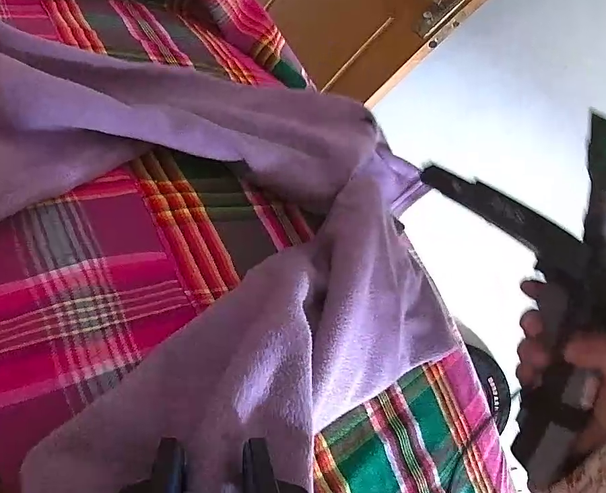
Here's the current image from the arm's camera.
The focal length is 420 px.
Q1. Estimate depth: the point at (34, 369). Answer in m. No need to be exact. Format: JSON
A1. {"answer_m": 0.11}

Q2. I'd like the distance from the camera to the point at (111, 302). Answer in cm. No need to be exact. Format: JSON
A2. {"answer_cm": 14}

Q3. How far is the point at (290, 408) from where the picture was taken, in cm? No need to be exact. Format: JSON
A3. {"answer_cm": 13}

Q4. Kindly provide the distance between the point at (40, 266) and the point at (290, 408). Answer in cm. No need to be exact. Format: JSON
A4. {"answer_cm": 11}

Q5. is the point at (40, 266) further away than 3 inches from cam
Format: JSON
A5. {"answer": true}

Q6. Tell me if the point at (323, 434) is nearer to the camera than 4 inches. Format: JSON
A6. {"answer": false}

